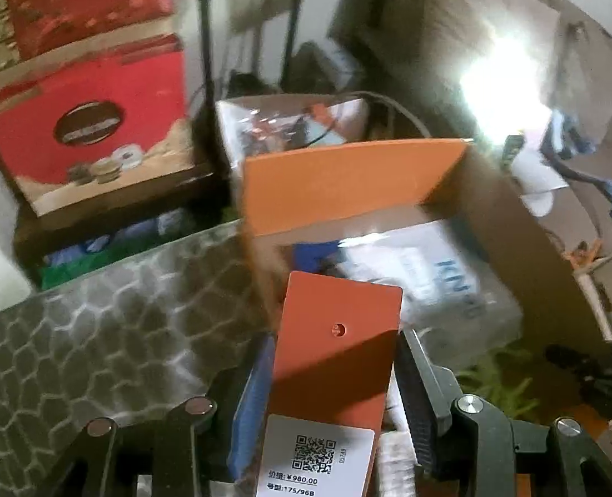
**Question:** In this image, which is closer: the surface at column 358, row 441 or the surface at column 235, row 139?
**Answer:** surface at column 358, row 441

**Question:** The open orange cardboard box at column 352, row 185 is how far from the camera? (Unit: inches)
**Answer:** 12.4

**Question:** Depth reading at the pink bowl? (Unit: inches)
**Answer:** Not in view

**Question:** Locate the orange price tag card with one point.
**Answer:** column 336, row 368

